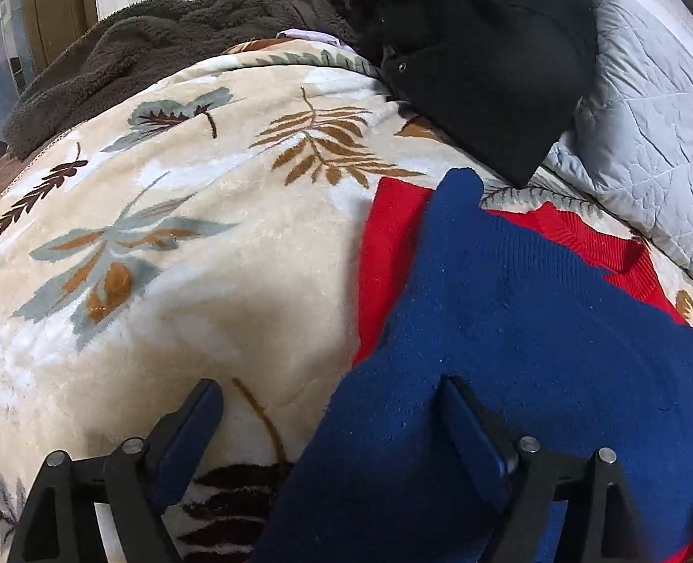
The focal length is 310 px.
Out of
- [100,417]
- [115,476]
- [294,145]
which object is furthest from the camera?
[294,145]

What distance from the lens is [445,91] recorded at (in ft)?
0.825

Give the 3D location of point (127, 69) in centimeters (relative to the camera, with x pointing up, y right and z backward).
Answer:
(30.2, -29.5, -26.7)

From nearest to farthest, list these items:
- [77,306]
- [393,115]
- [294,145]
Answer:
[77,306] < [294,145] < [393,115]

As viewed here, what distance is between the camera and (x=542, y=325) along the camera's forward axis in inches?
5.09

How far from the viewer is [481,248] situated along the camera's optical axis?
0.506 ft

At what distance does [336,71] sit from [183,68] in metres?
0.205

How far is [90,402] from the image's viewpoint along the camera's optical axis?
0.080 metres

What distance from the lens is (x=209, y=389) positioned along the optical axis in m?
0.095

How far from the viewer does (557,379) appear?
0.364 feet

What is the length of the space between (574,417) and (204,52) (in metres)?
0.521

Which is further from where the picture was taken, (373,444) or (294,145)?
(294,145)

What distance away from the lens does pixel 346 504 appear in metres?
0.078

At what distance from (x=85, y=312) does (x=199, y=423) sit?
0.099 meters

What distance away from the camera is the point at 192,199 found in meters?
0.165

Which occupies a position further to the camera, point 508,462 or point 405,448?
point 405,448

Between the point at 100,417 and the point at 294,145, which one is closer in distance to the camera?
the point at 100,417

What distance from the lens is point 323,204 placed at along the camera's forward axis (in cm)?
18.7

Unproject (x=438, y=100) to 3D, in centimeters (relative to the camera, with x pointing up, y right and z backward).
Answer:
(18.2, 9.3, -26.0)

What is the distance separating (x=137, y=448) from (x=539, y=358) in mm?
158

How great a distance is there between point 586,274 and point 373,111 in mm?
234

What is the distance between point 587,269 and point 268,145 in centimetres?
24.8

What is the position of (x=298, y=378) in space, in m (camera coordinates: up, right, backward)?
(-0.040, -0.020, -0.122)
